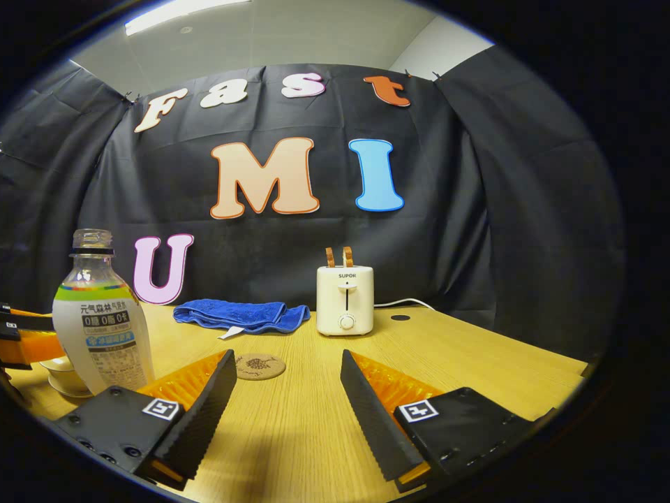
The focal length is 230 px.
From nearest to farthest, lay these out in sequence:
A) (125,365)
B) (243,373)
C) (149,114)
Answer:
(125,365) → (243,373) → (149,114)

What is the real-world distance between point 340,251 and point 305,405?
522 mm

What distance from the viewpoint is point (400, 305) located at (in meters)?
0.703

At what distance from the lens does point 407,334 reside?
436mm

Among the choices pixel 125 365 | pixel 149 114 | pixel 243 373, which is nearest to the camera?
pixel 125 365

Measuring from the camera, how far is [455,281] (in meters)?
0.729

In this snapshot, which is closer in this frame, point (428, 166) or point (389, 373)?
point (389, 373)

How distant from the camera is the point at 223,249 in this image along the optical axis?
0.666 metres

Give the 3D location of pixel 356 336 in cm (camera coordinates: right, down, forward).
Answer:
(5.2, 20.1, 43.9)

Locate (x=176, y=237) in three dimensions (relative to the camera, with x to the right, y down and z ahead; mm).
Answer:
(-542, -58, 632)

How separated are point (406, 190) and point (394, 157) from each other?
139 mm

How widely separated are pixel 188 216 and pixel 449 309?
3.365 feet

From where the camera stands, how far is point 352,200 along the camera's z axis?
68.1 centimetres

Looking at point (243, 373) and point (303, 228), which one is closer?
point (243, 373)

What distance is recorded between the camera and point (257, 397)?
205 millimetres

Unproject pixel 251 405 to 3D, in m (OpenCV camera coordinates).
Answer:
(-0.085, 0.202, 0.185)

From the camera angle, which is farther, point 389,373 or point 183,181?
point 183,181

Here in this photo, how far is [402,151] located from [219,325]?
2.751ft

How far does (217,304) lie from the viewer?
0.581 metres

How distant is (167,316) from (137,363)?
568mm

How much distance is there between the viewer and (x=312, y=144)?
0.673m

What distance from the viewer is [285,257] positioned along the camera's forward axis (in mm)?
674

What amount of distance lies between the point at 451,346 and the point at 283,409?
322 millimetres
